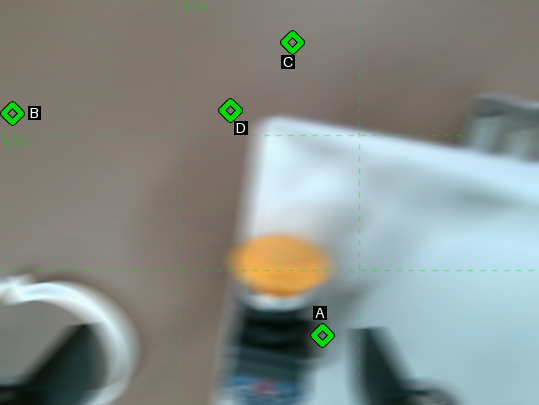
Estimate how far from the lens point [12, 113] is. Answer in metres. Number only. 0.428
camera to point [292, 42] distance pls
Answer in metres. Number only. 0.374
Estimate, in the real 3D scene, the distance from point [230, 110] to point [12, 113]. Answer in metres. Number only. 0.224
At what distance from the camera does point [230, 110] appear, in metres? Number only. 0.401
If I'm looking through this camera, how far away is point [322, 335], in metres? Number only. 0.222
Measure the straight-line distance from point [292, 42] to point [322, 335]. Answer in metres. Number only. 0.254
